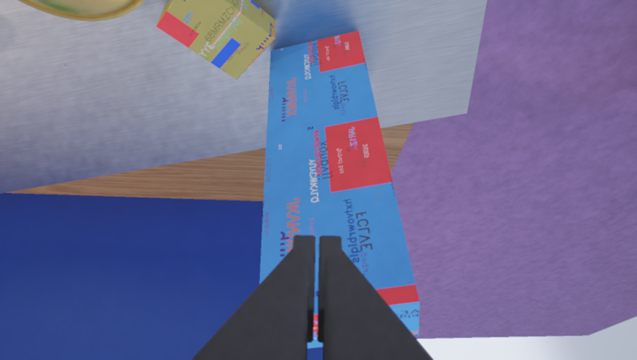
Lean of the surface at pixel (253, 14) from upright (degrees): 0
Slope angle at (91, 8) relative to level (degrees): 30
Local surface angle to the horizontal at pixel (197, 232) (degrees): 90
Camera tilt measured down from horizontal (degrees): 38
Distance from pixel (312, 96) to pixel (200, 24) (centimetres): 11
